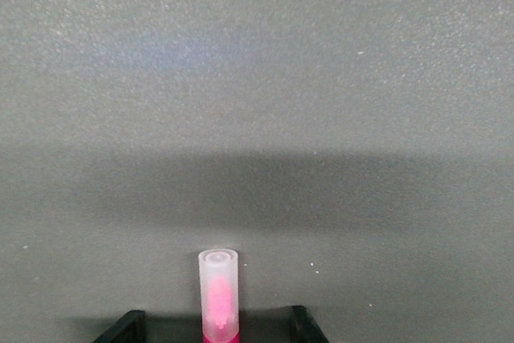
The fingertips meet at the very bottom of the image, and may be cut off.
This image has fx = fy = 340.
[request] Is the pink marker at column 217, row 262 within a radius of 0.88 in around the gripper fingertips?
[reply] Nope
